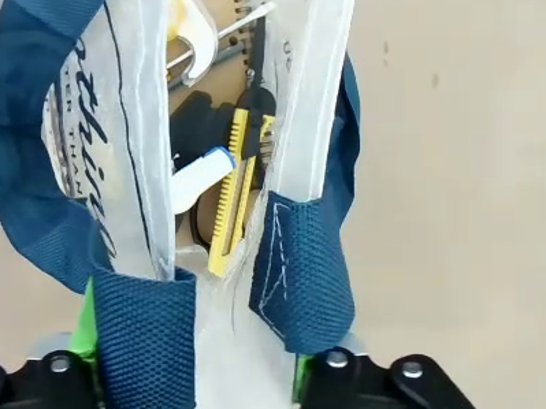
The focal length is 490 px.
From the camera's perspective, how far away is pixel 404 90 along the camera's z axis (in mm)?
436

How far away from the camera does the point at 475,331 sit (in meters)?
0.501

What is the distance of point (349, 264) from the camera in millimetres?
444

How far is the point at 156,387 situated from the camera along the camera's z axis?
112 mm

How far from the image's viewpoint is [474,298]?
0.493m

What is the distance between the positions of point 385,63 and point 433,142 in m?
0.088

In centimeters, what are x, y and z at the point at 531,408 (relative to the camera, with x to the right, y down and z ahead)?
(34.7, 26.5, 55.5)

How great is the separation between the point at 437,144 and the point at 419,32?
10.7 cm

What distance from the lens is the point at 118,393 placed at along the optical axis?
0.111m

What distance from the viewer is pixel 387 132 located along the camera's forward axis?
17.21 inches

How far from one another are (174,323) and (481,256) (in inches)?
17.62

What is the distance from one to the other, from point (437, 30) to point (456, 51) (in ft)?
0.094

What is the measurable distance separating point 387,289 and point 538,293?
21.5cm

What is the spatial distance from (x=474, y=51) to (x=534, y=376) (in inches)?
15.80

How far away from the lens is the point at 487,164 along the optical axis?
474 mm

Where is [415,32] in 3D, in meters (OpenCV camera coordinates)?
(0.136, -0.160, 0.432)

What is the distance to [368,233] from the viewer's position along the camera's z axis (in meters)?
0.445

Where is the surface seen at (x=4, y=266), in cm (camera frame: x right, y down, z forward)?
(-21.6, 5.1, 35.6)
